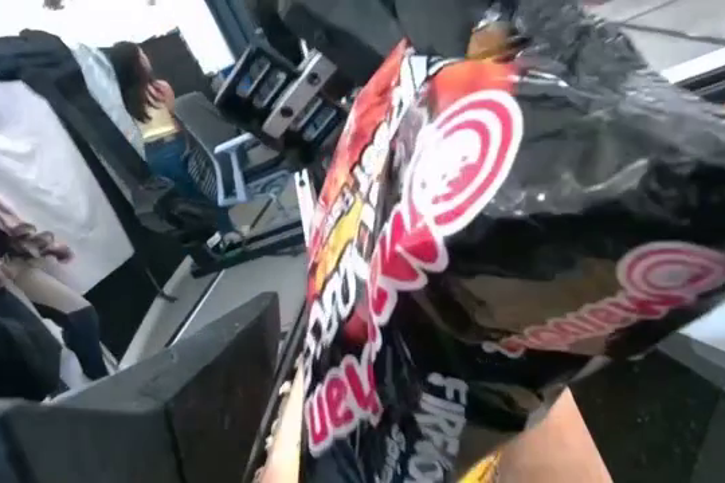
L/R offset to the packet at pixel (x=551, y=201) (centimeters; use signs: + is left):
-1.3
